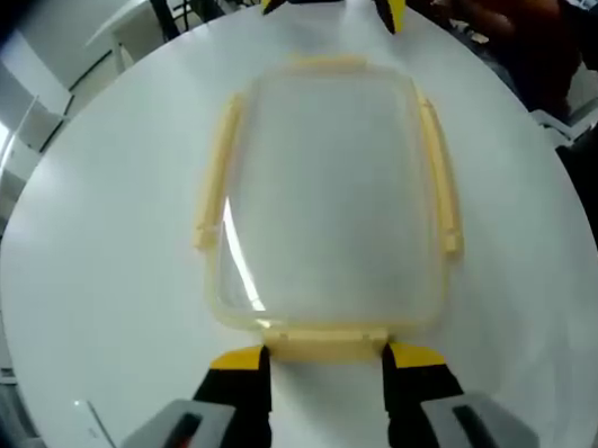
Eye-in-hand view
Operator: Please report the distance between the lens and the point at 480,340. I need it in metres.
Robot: 0.103 metres
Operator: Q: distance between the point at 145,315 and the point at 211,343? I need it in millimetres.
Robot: 58 millimetres
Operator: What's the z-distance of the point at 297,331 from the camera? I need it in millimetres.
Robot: 107 millimetres
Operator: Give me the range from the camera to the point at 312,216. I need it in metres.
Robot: 0.139 metres
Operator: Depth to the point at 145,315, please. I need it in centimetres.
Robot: 13.6 centimetres
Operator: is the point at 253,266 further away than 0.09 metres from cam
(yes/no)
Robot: yes
